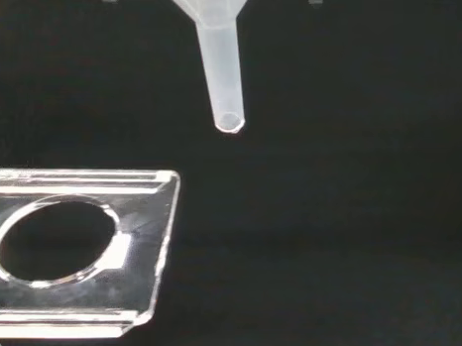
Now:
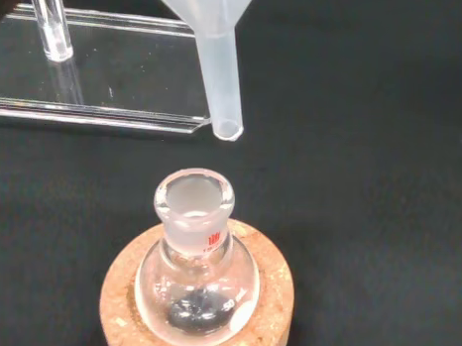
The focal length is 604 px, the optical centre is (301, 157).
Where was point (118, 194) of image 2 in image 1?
out of view
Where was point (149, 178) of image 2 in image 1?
out of view
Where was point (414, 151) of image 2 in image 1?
out of view
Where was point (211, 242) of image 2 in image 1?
out of view
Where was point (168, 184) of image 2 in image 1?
out of view
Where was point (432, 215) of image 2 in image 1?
out of view
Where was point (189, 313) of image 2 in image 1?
out of view
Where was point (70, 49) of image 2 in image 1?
out of view
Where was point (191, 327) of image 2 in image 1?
out of view
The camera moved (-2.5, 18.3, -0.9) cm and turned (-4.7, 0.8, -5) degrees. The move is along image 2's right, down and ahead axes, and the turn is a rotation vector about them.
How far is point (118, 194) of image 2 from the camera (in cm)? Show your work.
In image 1: out of view, so can't triangulate
Estimated depth ≈ 31.6 cm
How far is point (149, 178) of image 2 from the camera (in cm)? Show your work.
In image 1: out of view, so can't triangulate
Estimated depth ≈ 32.6 cm
